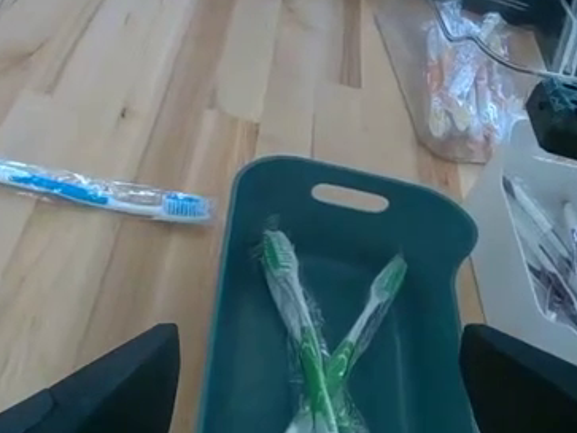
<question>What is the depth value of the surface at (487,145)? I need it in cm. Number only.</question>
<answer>46.9</answer>
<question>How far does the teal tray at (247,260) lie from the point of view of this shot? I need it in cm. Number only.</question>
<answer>32.3</answer>
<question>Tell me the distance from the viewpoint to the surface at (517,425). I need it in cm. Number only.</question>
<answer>8.4</answer>
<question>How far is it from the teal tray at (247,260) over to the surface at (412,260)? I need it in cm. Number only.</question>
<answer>10.5</answer>
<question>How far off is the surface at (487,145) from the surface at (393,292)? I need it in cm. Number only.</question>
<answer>21.4</answer>
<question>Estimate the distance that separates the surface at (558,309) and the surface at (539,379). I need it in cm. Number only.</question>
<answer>32.5</answer>
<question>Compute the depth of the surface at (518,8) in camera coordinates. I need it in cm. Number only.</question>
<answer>64.8</answer>
